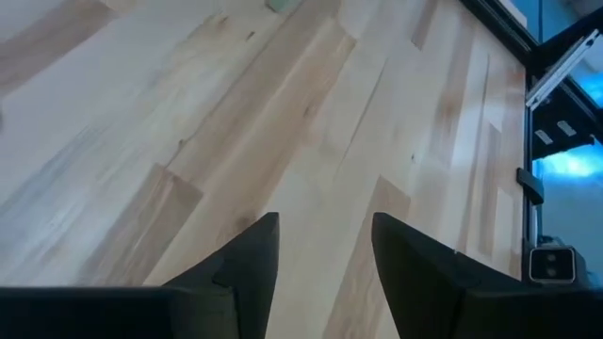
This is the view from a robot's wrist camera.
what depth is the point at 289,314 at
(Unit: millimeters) About 222 mm.
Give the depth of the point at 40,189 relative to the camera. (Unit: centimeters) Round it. About 18 cm.
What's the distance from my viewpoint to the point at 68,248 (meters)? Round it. About 0.18 m.
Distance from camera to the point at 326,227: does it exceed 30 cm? No.
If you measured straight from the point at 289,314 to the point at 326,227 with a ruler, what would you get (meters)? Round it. About 0.08 m.
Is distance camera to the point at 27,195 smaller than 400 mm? Yes.
